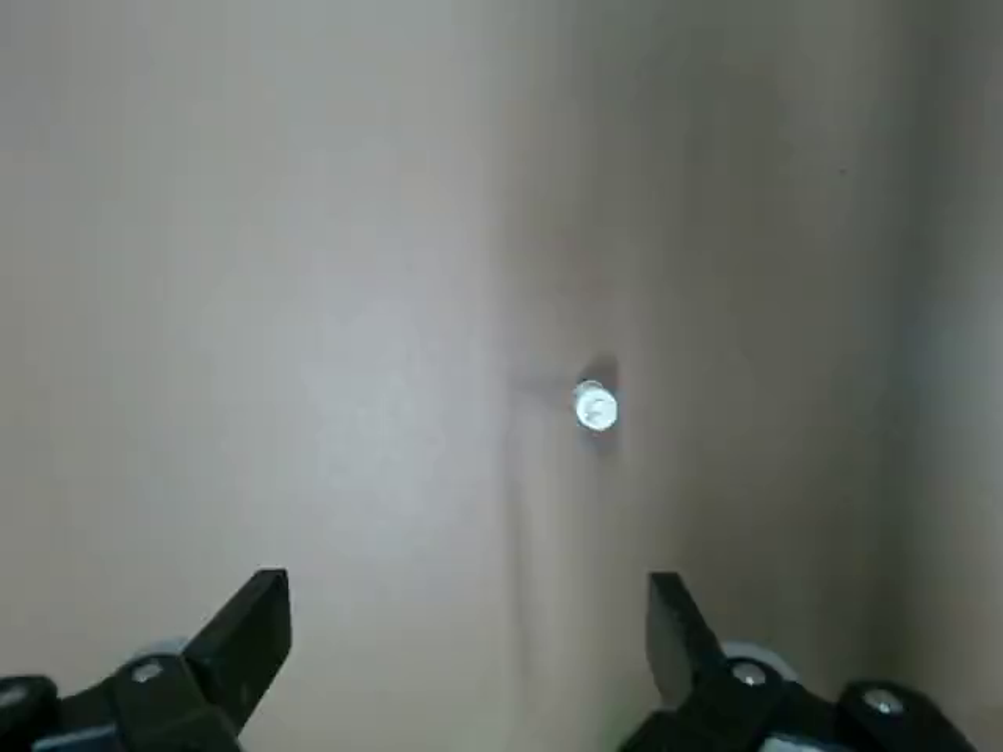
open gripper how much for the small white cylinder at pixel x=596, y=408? 3.7cm.
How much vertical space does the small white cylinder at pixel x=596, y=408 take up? 5.0cm.
